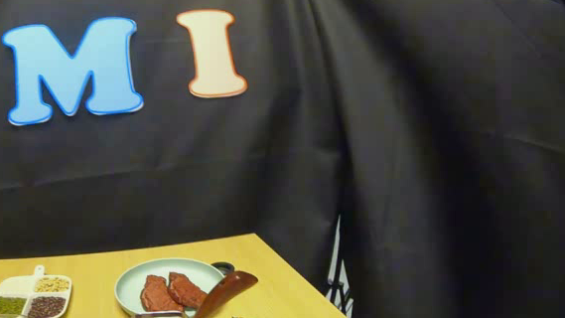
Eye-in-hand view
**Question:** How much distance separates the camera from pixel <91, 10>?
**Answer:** 63.3 centimeters.

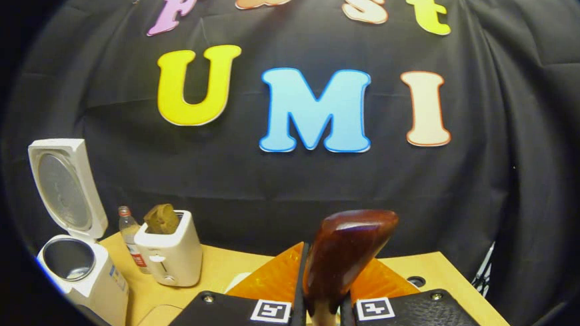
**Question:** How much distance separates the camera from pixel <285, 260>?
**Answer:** 11.7 centimeters.

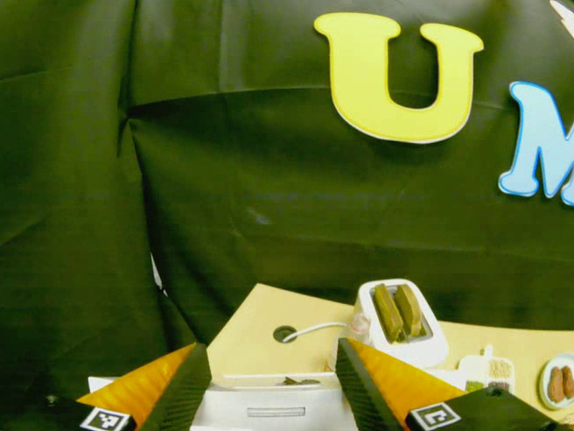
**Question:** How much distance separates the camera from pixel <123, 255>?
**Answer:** 71.1 centimeters.

